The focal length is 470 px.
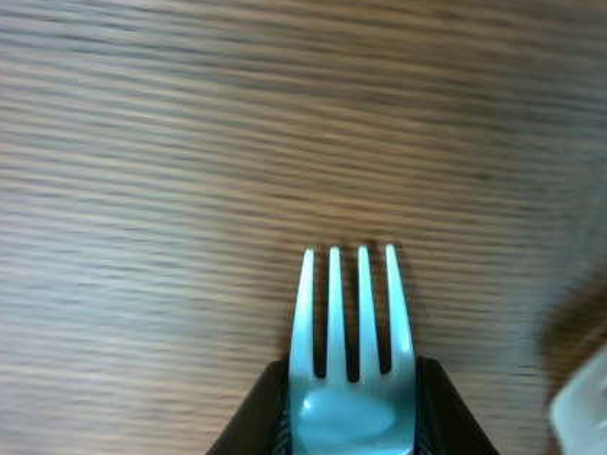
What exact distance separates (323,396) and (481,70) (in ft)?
0.211

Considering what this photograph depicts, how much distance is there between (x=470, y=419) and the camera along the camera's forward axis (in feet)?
0.218

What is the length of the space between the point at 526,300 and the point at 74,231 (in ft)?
0.286

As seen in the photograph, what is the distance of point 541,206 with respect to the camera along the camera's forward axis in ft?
0.269

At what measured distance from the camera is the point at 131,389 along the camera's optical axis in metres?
0.105

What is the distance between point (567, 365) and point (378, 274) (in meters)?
0.050

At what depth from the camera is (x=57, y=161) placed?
0.272ft

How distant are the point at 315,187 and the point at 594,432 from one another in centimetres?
8.1

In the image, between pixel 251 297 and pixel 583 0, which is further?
pixel 251 297

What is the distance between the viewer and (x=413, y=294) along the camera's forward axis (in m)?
0.092

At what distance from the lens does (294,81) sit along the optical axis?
0.246ft

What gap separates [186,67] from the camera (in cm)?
7.5

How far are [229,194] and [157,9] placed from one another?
0.031 m

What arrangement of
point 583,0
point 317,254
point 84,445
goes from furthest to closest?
1. point 84,445
2. point 317,254
3. point 583,0

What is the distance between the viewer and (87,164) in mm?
83

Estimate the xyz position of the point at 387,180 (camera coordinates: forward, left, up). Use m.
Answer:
(0.081, -0.015, 0.008)

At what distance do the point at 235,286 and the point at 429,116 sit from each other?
4.8cm

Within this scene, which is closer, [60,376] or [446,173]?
[446,173]

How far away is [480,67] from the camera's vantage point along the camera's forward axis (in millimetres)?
72

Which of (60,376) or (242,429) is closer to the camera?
(242,429)

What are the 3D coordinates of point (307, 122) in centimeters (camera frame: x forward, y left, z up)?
(7.8, -0.1, 1.7)

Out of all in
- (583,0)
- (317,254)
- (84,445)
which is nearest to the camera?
(583,0)

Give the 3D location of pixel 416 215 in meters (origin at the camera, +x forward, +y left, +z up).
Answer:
(0.084, -0.021, 0.002)
